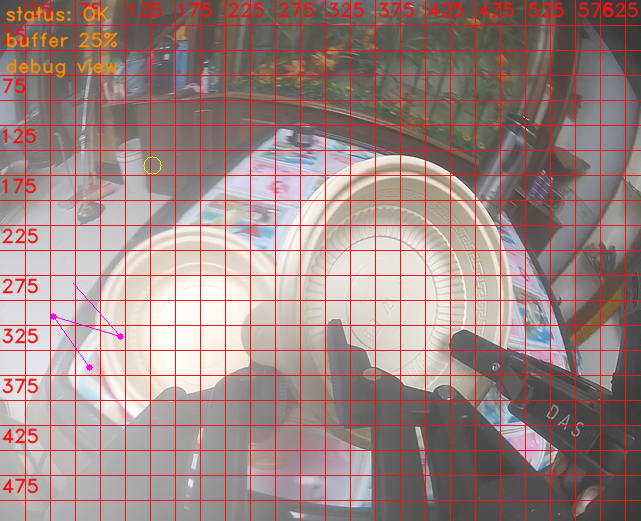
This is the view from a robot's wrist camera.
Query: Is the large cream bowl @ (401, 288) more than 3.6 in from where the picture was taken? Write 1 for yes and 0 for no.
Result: 1
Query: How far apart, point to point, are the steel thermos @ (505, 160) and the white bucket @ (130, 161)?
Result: 82.3 in
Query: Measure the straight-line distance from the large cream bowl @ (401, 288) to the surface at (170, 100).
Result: 62.1 in
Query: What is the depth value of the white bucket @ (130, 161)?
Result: 54.0 in
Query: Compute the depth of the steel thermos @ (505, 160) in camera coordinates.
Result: 16.4 in
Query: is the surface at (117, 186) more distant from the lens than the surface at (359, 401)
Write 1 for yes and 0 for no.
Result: 1
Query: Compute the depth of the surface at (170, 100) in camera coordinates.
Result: 41.4 in
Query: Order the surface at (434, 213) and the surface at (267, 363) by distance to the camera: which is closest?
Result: The surface at (267, 363)
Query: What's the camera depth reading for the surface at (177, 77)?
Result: 42.5 in
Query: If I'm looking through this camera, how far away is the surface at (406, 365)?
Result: 5.6 in
